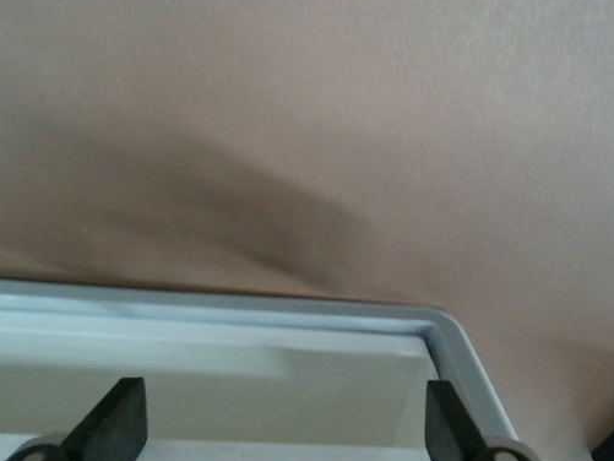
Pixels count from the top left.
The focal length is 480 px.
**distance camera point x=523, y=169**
Looks like 193mm.

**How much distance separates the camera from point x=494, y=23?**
Looks like 165mm.

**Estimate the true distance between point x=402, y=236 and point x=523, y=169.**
About 57mm apart.

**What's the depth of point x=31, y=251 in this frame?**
About 212mm from the camera.

